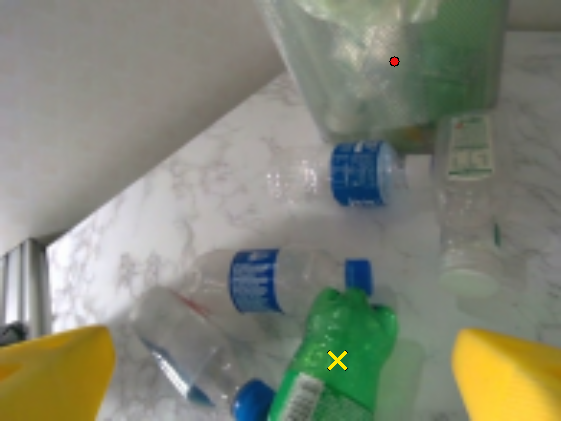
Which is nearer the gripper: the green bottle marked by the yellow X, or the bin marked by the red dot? The green bottle.
